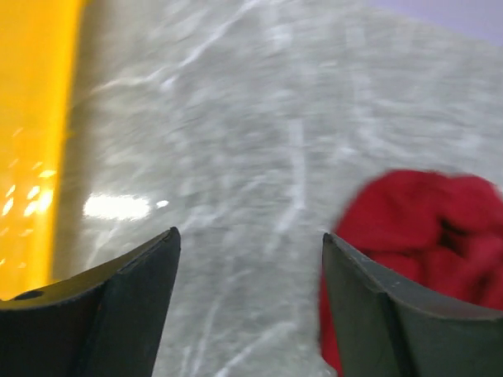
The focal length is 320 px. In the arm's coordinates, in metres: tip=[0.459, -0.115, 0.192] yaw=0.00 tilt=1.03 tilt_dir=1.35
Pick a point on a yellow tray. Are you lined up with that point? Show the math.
Yellow tray: at (39, 29)
Where the gripper would land if lowered vertically: (195, 237)
Error right in the picture ≈ -0.145 m
Error up in the picture ≈ 0.179 m
Picture right, in the arm's axes = (cos(yaw), sin(yaw)) = (cos(0.00), sin(0.00)) = (1.000, 0.000)
Picture up, in the arm's axes = (-sin(yaw), cos(yaw)) = (0.000, 1.000)
Move = error right · picture right + error up · picture up = -0.145 · (1.000, 0.000) + 0.179 · (0.000, 1.000) = (-0.145, 0.179) m
Goal = tip + move = (0.459, -0.115) + (-0.145, 0.179) = (0.314, 0.064) m
Distance to move = √((-0.145)² + 0.179²) = 0.230 m
Lined up (within 0.02 m)? 0.230 ≥ 0.02, so no
